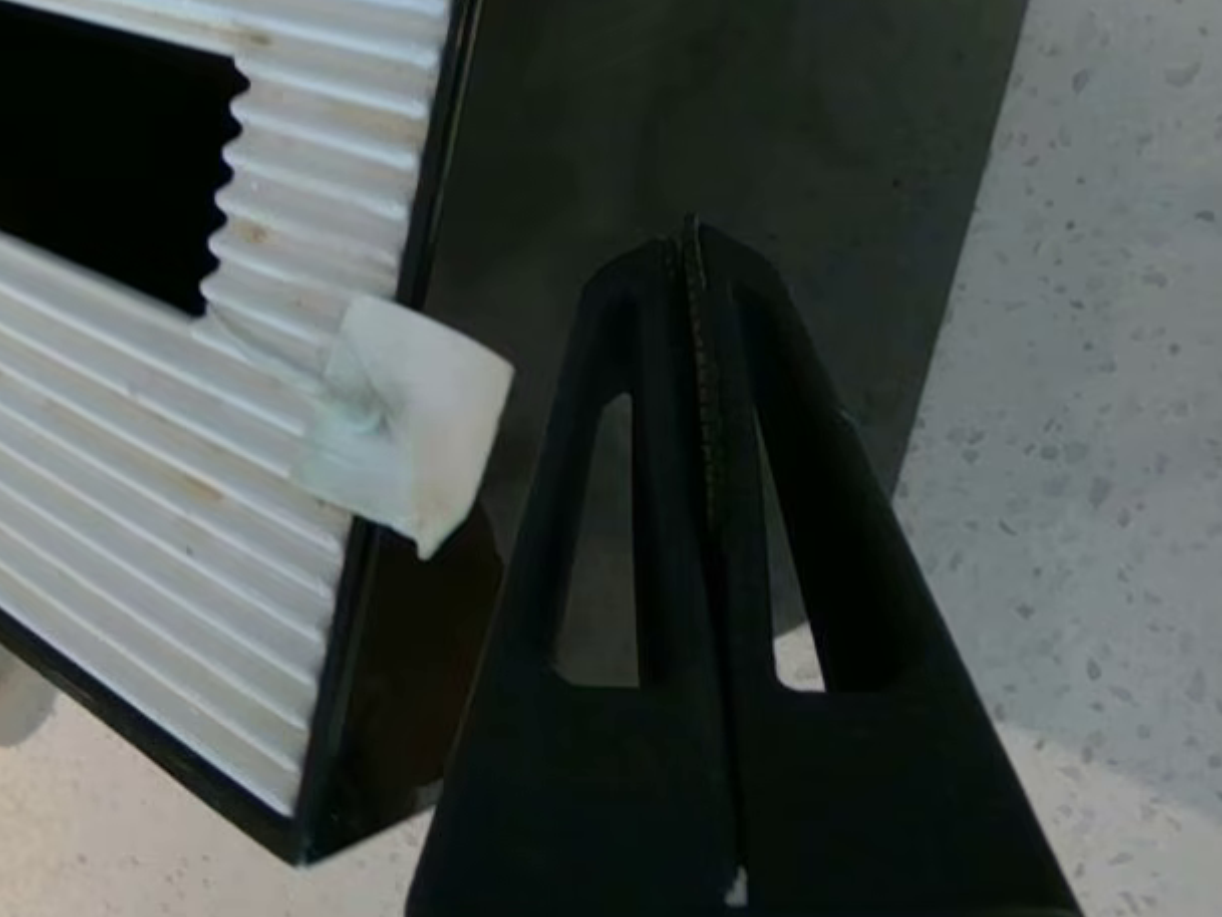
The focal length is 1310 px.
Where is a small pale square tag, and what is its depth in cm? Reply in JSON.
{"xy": [404, 412], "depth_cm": 12.7}
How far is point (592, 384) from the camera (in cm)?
10.9
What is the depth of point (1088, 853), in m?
0.239
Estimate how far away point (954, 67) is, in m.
0.220
